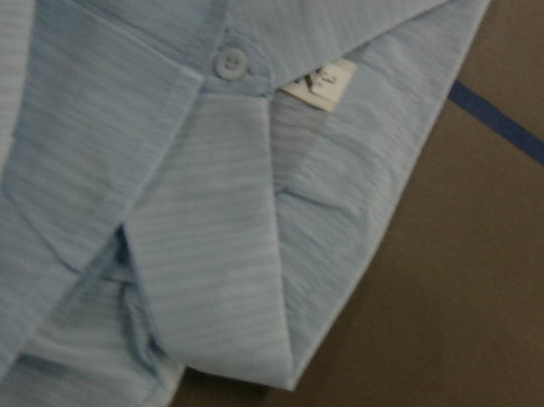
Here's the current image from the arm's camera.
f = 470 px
What distance is pixel (191, 337) from the camera at? (in cm) Roughly is fine. Answer: About 16 centimeters from the camera.
Pixel (31, 307) — depth? (in cm) Roughly is fine. Answer: It's roughly 15 centimeters from the lens.
How far does pixel (62, 182) lie from the point of view of this shot? (in cm) Roughly is fine. Answer: Looks like 16 centimeters.
